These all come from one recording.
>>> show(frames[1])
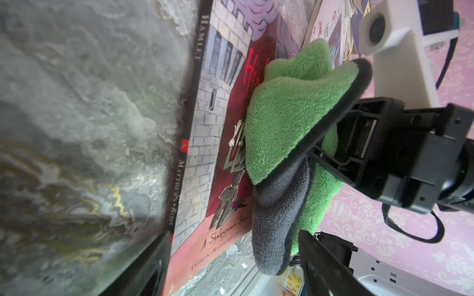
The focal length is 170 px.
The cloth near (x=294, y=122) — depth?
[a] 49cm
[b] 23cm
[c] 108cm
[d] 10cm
d
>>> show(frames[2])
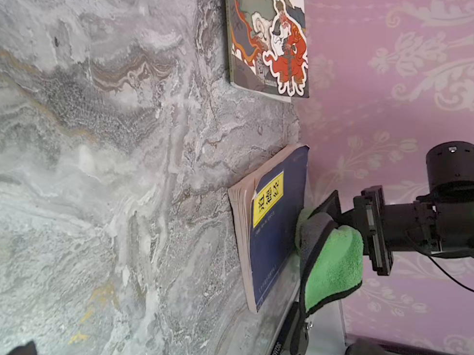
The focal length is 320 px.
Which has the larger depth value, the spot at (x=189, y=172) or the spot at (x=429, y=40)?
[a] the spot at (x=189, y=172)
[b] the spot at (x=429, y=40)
b
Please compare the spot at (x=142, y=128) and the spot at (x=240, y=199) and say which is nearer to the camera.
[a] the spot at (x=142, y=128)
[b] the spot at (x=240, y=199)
a
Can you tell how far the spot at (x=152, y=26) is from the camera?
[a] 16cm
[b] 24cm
b
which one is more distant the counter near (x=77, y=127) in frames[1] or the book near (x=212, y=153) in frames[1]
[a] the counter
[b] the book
b
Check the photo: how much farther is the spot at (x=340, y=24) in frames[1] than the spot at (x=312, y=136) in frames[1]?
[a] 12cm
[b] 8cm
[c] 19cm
c
